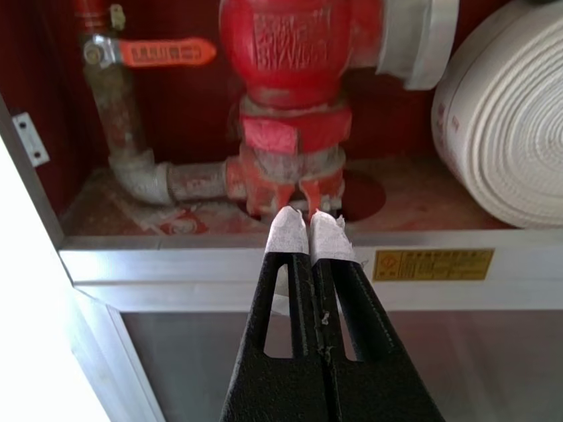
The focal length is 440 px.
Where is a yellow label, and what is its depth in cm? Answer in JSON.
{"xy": [432, 264], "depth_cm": 35.3}
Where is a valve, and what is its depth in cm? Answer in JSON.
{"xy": [294, 60], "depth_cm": 29.9}
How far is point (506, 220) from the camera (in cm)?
35.3
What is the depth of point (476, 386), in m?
0.456
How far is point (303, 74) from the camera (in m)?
0.307
